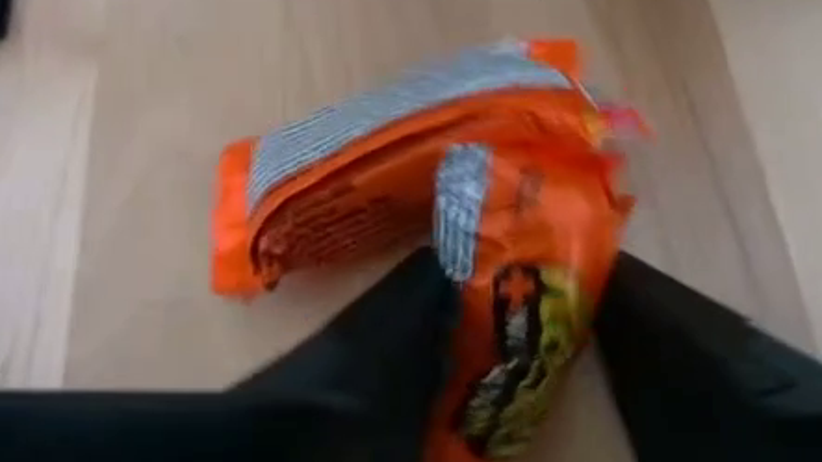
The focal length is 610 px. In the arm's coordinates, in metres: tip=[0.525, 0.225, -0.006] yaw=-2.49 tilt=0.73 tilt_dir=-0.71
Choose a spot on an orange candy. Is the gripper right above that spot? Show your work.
Orange candy: at (516, 288)
Going straight down, the gripper lands at: (520, 264)
Offset right in the picture ≈ 0.002 m
Offset up in the picture ≈ -0.009 m
Picture right, in the arm's axes = (cos(yaw), sin(yaw)) = (cos(-2.49), sin(-2.49)) = (-0.795, -0.606)
Picture up, in the arm's axes = (-sin(yaw), cos(yaw)) = (0.606, -0.795)
Move = offset right · picture right + offset up · picture up = 0.002 · (-0.795, -0.606) + (-0.009) · (0.606, -0.795) = (-0.007, 0.006) m
Goal = tip + move = (0.525, 0.225) + (-0.007, 0.006) = (0.518, 0.231) m
Length of the move = √((-0.007)² + 0.006²) = 0.009 m
Lined up (within 0.02 m)? 0.009 < 0.02, so yes
